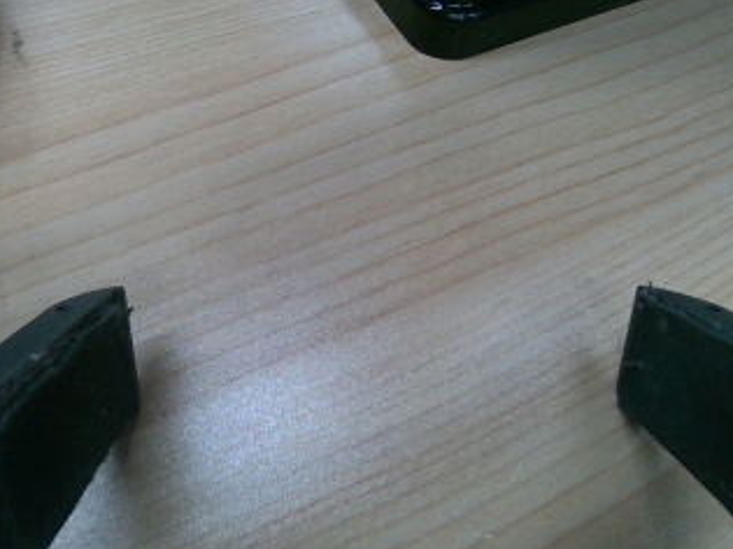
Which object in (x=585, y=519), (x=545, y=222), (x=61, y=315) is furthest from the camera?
(x=545, y=222)

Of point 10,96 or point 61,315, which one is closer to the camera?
point 61,315

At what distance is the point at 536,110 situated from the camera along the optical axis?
13.4 cm

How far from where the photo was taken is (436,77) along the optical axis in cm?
13.8

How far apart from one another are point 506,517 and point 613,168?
0.085 meters

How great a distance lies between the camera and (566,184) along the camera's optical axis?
0.407 ft

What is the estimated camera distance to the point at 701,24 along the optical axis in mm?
153

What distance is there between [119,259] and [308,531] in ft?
0.224

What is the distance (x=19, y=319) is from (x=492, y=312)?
99mm

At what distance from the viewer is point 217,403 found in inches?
3.73

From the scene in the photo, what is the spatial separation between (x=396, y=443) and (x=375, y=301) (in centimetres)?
2.9

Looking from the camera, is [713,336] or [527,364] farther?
[527,364]

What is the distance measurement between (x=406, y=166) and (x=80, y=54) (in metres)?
0.096

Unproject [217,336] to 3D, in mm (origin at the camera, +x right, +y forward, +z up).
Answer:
(-30, 101, -13)

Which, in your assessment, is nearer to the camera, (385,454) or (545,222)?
(385,454)

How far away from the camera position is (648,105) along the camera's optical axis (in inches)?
5.41

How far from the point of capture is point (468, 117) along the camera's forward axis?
0.132m

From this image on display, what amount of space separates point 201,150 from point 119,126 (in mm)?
23

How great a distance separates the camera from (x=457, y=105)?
134mm

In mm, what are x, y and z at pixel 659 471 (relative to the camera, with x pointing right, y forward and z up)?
(53, 96, -36)

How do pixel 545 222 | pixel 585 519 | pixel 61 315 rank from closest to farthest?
pixel 61 315, pixel 585 519, pixel 545 222

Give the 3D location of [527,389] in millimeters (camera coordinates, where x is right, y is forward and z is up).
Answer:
(31, 101, -22)

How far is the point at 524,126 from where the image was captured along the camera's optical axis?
0.132 m
